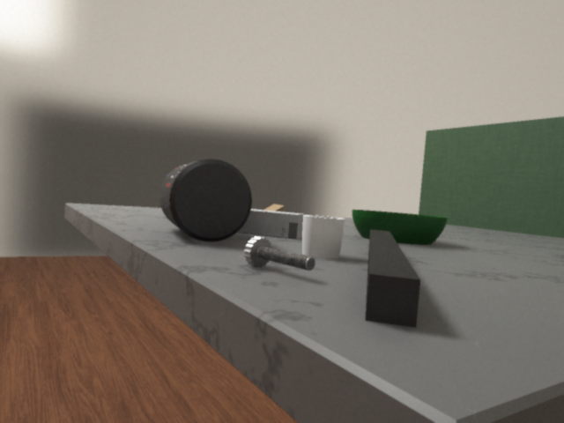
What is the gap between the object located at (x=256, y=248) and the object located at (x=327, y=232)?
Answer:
6.6 cm
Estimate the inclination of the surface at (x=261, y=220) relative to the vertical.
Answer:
0°
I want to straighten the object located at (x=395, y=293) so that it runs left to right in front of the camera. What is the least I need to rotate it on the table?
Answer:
78°
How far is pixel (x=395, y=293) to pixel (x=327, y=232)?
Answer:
16.8 cm
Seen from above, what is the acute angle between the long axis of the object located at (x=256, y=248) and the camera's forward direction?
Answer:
45°
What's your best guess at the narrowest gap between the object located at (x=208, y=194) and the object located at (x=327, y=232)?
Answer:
5.8 cm
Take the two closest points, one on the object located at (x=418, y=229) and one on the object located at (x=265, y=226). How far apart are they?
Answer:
8.8 cm
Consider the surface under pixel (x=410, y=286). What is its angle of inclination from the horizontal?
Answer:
90°
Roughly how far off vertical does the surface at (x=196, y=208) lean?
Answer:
0°
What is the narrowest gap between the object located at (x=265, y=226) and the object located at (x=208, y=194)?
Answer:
1.2 cm
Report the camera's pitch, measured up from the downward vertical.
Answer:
88°
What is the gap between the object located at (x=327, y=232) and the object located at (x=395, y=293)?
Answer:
2.2 cm
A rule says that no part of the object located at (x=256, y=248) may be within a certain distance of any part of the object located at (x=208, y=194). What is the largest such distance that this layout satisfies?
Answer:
10.7 cm
